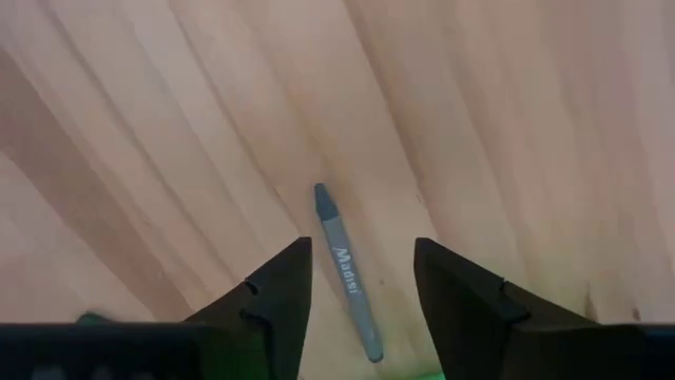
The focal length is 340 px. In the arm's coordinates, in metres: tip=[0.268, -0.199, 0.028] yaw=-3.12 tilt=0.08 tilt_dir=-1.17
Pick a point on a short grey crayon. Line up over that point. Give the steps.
Short grey crayon: at (347, 273)
Where the gripper would land: (362, 215)
Error right in the picture ≈ -0.006 m
Error up in the picture ≈ -0.026 m
Picture right, in the arm's axes = (cos(yaw), sin(yaw)) = (cos(-3.12), sin(-3.12)) = (-1.000, -0.022)
Picture up, in the arm's axes = (-sin(yaw), cos(yaw)) = (0.022, -1.000)
Move = error right × picture right + error up × picture up = -0.006 × (-1.000, -0.022) + (-0.026) × (0.022, -1.000) = (0.005, 0.026) m
Target = tip + move = (0.268, -0.199) + (0.005, 0.026) = (0.273, -0.173) m
Length of the move = √(0.005² + 0.026²) = 0.026 m
Lined up before moving (within 0.02 m)? 0.026 ≥ 0.02, so no
